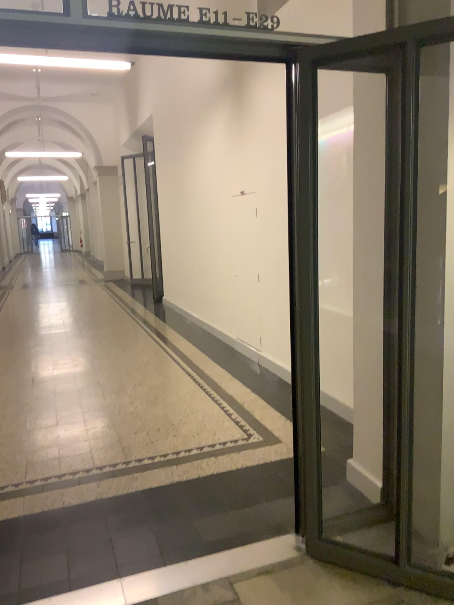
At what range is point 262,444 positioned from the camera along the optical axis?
3.33m

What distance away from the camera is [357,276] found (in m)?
1.93

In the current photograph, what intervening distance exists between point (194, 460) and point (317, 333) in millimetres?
1452

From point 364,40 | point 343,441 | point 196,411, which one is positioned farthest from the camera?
point 196,411

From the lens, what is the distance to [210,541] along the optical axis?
2318 millimetres

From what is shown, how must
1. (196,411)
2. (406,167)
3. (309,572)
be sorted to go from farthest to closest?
(196,411) → (309,572) → (406,167)

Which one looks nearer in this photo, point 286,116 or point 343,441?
point 286,116

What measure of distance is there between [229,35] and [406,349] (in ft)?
4.48

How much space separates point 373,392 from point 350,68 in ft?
4.27

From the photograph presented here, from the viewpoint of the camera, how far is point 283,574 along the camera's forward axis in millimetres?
2131

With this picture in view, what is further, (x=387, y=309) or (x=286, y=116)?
(x=286, y=116)

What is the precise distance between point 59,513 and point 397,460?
172 cm

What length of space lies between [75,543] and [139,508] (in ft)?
1.23

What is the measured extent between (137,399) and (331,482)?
201 cm

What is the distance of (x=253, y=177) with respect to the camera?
485cm

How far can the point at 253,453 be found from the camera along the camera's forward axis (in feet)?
10.5

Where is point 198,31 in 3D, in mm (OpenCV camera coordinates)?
(-101, -978, 1853)

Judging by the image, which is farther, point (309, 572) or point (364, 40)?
point (309, 572)

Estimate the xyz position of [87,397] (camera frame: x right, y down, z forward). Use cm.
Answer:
(-120, 87, 434)

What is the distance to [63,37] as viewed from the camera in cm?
173

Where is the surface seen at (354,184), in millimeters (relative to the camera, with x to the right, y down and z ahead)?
(489, -424, 1911)

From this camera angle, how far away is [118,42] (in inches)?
70.3

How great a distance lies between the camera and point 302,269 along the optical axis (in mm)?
2039
